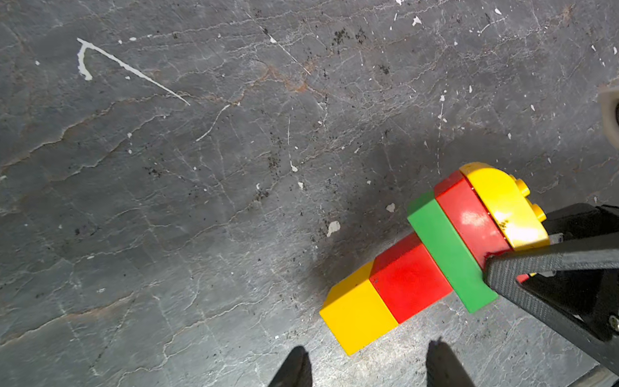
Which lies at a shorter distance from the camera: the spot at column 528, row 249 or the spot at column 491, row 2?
spot at column 528, row 249
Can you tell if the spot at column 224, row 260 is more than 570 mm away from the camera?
no
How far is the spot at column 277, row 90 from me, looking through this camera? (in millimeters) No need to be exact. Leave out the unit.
255
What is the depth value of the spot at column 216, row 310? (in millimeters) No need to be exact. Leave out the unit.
229
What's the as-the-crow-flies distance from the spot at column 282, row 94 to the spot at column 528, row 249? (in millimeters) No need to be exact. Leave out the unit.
192
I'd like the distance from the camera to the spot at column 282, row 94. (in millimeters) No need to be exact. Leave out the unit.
256
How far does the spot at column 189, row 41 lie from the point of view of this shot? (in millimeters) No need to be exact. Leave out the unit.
245
